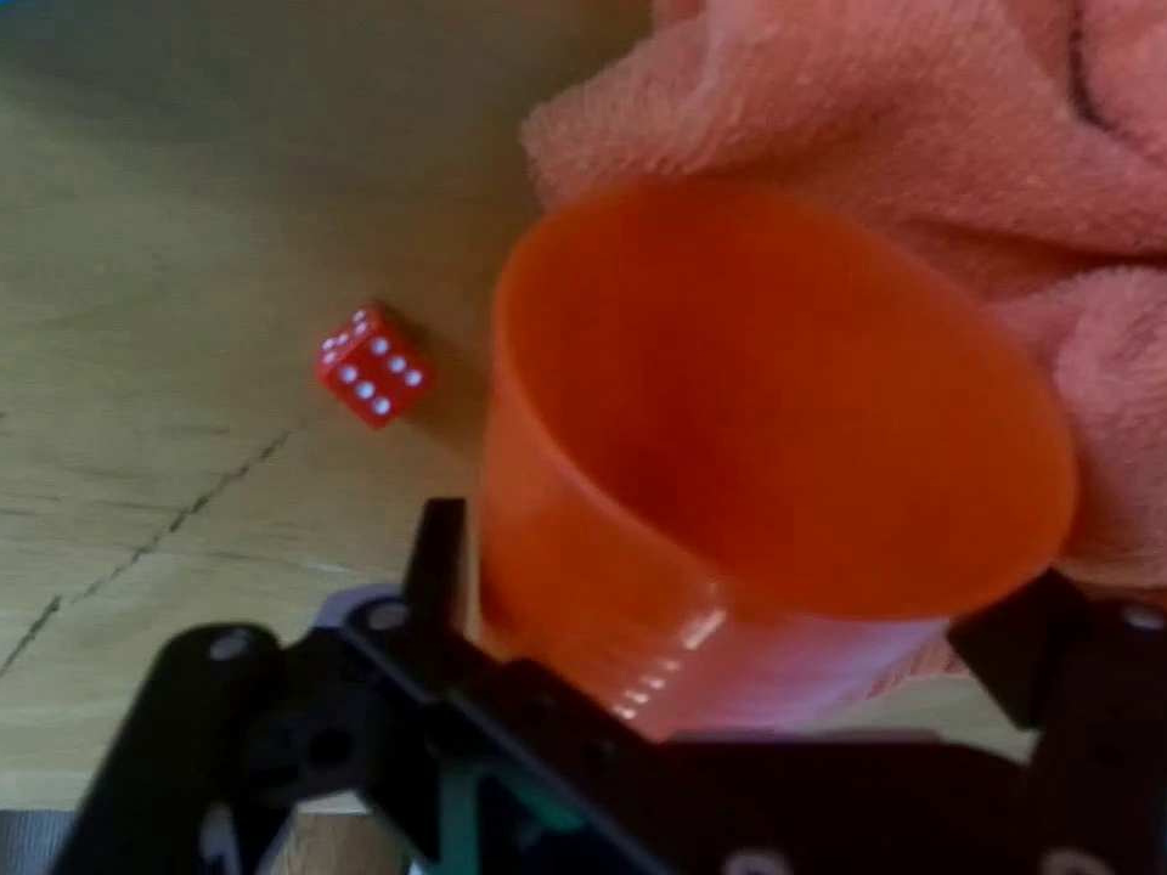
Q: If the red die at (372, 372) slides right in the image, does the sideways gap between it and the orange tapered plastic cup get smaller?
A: yes
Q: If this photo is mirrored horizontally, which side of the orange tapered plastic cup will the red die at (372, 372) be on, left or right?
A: right
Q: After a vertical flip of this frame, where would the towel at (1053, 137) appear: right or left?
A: right
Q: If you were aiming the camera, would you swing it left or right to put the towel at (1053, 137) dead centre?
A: right
